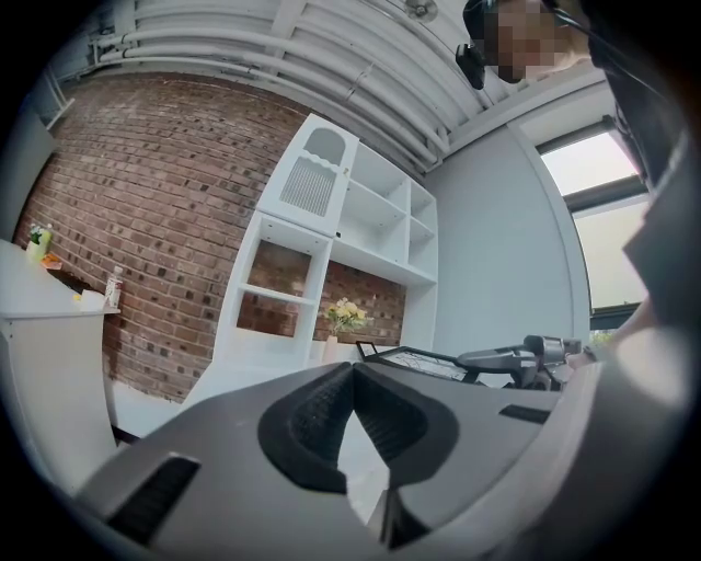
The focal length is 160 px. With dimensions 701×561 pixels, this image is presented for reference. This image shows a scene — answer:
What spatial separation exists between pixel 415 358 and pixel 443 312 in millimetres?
1158

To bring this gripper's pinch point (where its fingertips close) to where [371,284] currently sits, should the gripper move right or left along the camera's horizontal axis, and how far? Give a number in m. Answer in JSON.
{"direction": "right", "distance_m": 0.137}

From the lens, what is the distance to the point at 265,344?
643 millimetres

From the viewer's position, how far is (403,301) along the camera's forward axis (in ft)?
4.004

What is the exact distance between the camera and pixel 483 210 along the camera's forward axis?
107.1cm

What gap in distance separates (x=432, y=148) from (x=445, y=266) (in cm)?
128.8

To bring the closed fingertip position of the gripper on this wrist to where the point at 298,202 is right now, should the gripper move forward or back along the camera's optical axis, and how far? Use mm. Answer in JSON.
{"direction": "forward", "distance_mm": 444}

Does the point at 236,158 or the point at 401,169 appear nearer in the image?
the point at 236,158

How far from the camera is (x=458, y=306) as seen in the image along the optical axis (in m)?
1.103

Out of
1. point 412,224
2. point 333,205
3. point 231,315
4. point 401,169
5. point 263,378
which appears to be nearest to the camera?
point 263,378

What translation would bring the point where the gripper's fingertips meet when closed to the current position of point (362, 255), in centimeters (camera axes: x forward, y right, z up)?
(63.0, 4.7, 16.0)

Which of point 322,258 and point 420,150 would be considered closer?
point 322,258

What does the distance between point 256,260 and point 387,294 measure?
84.4 centimetres

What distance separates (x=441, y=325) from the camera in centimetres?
117.0

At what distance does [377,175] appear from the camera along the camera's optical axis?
970 mm

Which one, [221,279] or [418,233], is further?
[418,233]

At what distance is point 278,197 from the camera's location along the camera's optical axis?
518mm

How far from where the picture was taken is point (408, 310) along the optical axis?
1064mm

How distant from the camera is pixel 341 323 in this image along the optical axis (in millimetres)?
728

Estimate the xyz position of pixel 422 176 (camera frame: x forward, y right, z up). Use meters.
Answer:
(1.700, 0.865, 1.226)

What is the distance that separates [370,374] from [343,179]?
29.89 inches

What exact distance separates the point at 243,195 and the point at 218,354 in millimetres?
772

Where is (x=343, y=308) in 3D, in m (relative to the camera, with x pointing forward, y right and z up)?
(0.743, -0.030, -0.133)

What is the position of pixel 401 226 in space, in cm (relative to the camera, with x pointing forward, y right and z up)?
(88.8, 29.1, 30.0)

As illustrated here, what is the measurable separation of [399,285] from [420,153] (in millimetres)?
1296

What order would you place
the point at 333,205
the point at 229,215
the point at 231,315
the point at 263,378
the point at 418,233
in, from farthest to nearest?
the point at 418,233
the point at 229,215
the point at 333,205
the point at 231,315
the point at 263,378

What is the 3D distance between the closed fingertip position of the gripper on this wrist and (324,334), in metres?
0.820
